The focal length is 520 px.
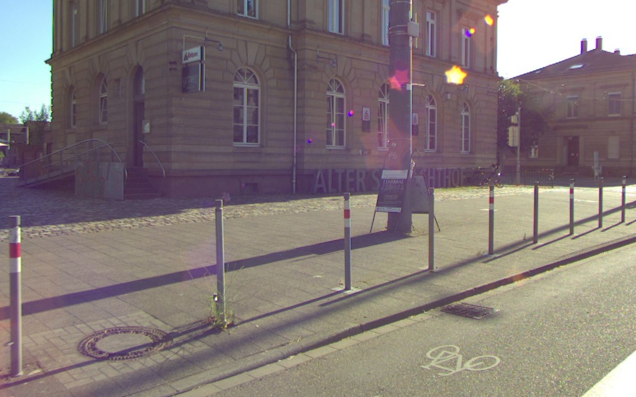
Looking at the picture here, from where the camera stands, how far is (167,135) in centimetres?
1588

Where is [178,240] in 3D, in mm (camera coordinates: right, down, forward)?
(-2415, 704, 8798)

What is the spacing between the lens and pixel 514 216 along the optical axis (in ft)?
45.0

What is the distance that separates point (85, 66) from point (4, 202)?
7819mm

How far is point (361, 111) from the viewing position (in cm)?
2124

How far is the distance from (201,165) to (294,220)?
6.17m

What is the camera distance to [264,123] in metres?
18.5

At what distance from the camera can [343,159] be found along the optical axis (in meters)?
20.6

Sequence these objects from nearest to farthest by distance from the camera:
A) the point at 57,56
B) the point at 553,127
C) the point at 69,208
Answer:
the point at 69,208 → the point at 57,56 → the point at 553,127

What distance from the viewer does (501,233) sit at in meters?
10.8

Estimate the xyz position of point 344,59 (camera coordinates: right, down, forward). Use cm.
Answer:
(99, -524, 2024)

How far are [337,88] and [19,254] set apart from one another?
597 inches

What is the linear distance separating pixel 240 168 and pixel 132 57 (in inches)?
213

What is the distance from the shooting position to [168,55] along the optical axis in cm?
1568

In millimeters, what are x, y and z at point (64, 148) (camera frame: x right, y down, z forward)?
(-11756, -2219, 22862)

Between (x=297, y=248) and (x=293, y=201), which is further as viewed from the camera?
(x=293, y=201)

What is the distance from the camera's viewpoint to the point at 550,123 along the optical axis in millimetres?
50964

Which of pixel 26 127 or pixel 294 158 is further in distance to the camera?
pixel 26 127

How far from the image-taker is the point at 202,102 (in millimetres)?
16413

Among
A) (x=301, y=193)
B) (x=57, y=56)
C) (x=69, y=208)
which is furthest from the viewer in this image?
(x=57, y=56)

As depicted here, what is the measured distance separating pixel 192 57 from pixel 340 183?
24.2 ft

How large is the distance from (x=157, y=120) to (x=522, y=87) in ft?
141

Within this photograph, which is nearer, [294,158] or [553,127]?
[294,158]
